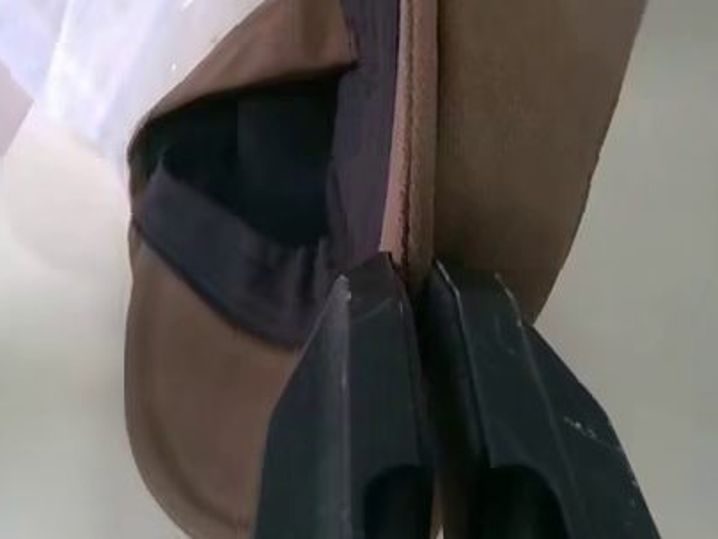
<question>Can you tell how far the cap seen at (511, 48) is from the camera?</question>
<answer>3.9 inches</answer>
<question>I'm checking: the point at (398, 330) further than 5 inches from the camera?</question>
<answer>Nope</answer>
<question>Are the camera and the point at (483, 398) separated by more than 1 inch?</question>
<answer>Yep</answer>
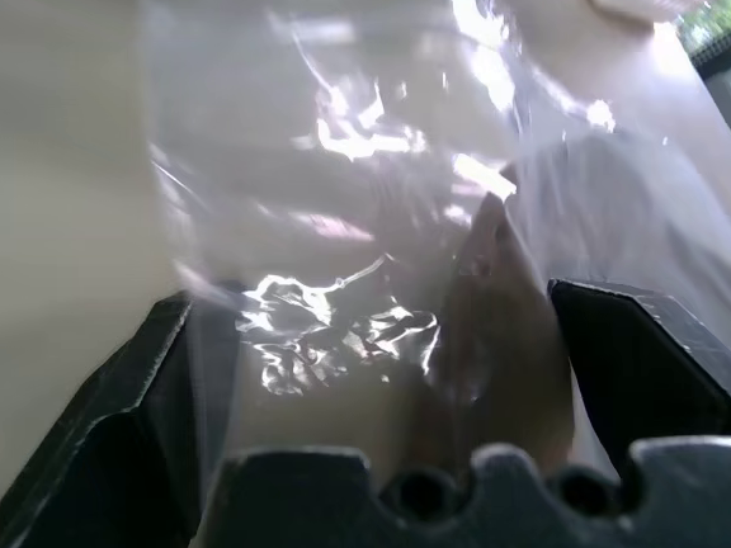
<question>Can you tell how far the cap seen at (503, 306) is from the camera?</question>
<answer>3.7 inches</answer>
<question>I'm checking: the point at (555, 286) further than 9 inches from the camera?</question>
<answer>Nope</answer>
<question>Are the camera and the point at (138, 402) separated by more than 3.8 inches?</question>
<answer>Nope</answer>
